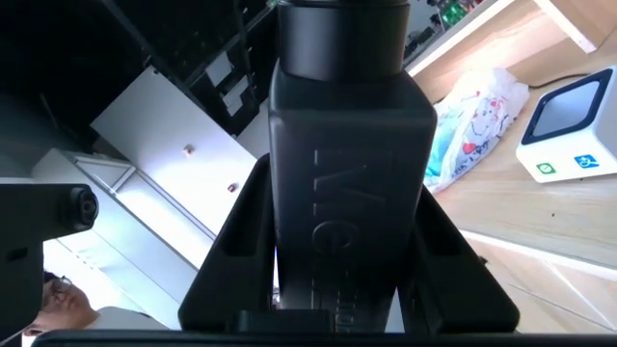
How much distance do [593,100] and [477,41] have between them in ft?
2.012

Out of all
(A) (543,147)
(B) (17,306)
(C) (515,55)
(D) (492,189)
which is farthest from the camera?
(C) (515,55)

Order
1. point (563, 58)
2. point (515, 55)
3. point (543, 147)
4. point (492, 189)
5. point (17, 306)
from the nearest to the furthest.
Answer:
point (17, 306)
point (543, 147)
point (492, 189)
point (563, 58)
point (515, 55)

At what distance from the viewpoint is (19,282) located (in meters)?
0.131

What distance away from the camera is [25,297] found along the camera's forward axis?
0.134 meters

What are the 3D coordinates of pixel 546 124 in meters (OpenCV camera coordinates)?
(0.284, -0.058, 0.372)

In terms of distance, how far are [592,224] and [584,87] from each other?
0.517 ft

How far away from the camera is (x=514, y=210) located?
0.408 metres

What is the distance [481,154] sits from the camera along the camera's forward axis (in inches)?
22.38

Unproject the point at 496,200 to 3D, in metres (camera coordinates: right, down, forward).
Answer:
(0.273, 0.039, 0.454)

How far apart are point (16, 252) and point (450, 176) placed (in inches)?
23.60

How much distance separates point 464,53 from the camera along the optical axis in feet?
3.015

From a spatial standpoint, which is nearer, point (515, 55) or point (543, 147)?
point (543, 147)

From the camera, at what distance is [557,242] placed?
0.324 metres

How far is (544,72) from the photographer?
62.6cm

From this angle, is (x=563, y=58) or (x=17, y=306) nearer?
(x=17, y=306)

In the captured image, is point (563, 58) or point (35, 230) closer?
point (35, 230)

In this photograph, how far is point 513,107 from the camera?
57.0 cm

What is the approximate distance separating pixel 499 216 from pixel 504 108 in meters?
0.238

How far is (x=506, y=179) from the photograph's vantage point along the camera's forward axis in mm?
470

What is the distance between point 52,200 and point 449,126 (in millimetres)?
654

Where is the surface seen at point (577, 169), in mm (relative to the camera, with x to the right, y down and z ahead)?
(286, -5, 331)

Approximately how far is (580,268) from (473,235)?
156mm
